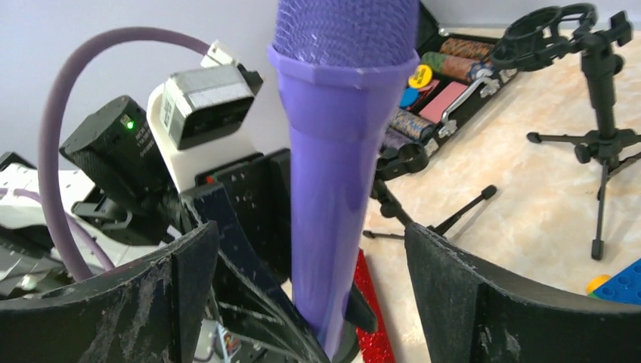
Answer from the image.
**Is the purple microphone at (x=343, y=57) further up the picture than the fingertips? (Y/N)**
Y

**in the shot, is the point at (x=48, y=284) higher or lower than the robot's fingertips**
lower

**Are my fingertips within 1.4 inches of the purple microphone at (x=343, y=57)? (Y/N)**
N

